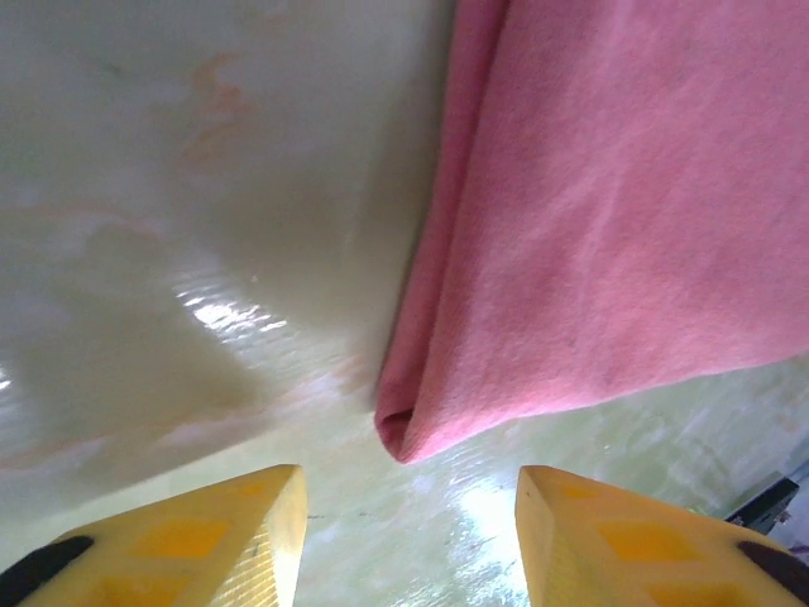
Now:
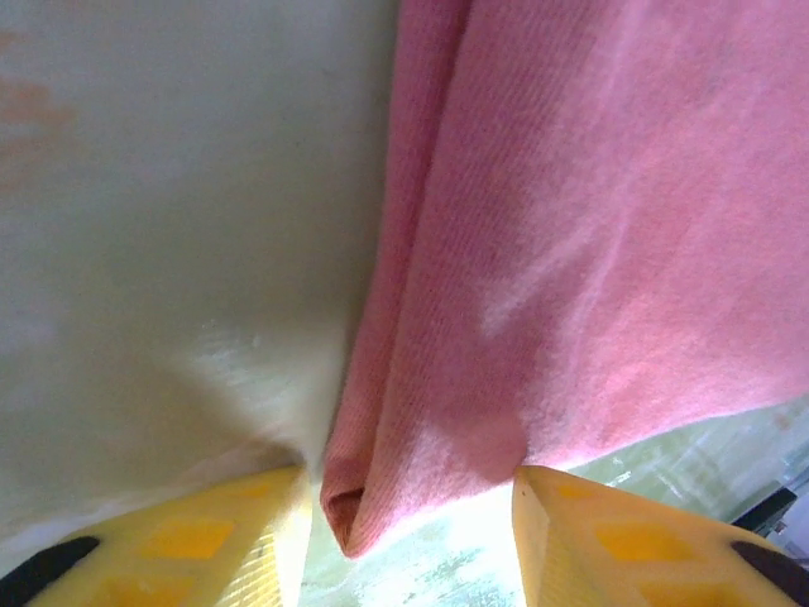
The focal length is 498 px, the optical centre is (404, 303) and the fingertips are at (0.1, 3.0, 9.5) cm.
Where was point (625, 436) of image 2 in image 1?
[626, 382]
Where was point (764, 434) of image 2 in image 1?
[762, 414]
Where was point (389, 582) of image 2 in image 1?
[432, 525]
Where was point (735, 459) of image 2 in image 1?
[735, 439]
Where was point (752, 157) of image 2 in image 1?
[719, 134]
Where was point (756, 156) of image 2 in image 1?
[722, 133]
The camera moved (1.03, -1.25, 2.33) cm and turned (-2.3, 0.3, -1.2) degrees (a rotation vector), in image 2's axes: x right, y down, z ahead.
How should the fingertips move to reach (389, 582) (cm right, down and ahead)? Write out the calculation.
Match in image 1: (432, 525)
Lens distortion: small
Without the rotation = (432, 525) rotated by (2.3, -0.3, 1.2) degrees = (425, 502)
Shift in y = 502 - 582 = -80 px
Pixels from centre = 502 - 303 = 199 px
Depth = (focal length · move down - pixels from centre · move ahead) / shift = (498 · (-1.25) - 199 · 2.33) / (-80) = (-622.5 - 463.67) / (-80) = -1086.17 / (-80) = 13.6 cm
Right of the camera = (x - centre x) · depth / focal length = (389 - 404) · 13.6 / 498 = -0.4 cm
Down from the camera = (y - centre y) · depth / focal length = (582 - 303) · 13.6 / 498 = 7.6 cm
Offset = (right, down, depth) - fingertips = (-0.4, 7.6, 13.6) - (0.1, 3.0, 9.5) = (-0.5, 4.6, 4.1) cm
Between the fingers? no
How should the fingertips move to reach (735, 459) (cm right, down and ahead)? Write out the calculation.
Match in image 1: (735, 439)
Lens distortion: small
Without the rotation = (735, 439) rotated by (2.3, -0.3, 1.2) degrees = (725, 424)
Shift in y = 424 - 459 = -35 px
Pixels from centre = 424 - 303 = 121 px
Depth = (focal length · move down - pixels from centre · move ahead) / shift = (498 · (-1.25) - 121 · 2.33) / (-35) = (-622.5 - 281.93) / (-35) = -904.43 / (-35) = 25.8 cm
Right of the camera ≈ 17.3 cm
Down from the camera ≈ 8.2 cm
Offset = (right, down, depth) - fingertips = (17.3, 8.2, 25.8) - (0.1, 3.0, 9.5) = (17.2, 5.2, 16.3) cm
Between the fingers? no
